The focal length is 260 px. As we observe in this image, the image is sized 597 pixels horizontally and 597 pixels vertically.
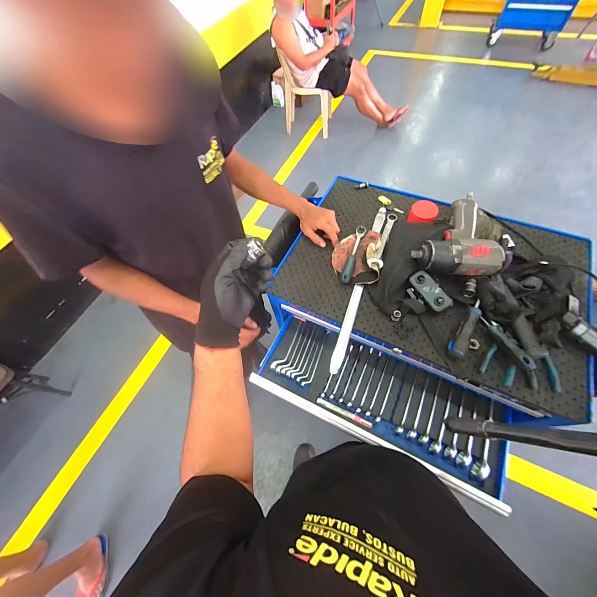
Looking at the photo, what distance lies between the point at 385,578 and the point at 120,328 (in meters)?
1.969

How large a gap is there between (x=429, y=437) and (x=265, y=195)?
28.99 inches

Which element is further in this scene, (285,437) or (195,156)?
(285,437)

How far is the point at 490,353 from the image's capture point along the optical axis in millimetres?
519

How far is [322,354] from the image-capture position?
722mm

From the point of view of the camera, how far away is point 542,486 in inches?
42.18

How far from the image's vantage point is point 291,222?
778mm

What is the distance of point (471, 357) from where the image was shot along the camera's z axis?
1.768 feet

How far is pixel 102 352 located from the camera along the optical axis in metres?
1.667

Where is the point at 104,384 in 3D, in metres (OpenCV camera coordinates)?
(-1.229, 0.544, 1.665)

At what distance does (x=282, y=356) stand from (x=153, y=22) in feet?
2.268

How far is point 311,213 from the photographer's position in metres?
0.701

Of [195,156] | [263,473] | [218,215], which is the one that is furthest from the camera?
[263,473]

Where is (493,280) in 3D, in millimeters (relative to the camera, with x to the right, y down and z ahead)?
(413, -38, 554)

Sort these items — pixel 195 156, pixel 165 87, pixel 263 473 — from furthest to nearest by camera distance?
1. pixel 263 473
2. pixel 195 156
3. pixel 165 87

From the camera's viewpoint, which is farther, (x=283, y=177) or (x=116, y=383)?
(x=283, y=177)

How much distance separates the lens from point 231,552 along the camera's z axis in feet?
0.627

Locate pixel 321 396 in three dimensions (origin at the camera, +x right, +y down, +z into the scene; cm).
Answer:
(5.9, 25.1, 67.4)

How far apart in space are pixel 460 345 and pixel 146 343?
6.237ft

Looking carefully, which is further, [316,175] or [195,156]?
[316,175]

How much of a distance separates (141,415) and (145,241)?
1.311 meters

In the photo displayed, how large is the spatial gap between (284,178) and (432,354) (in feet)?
7.115

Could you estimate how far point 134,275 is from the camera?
1.900ft
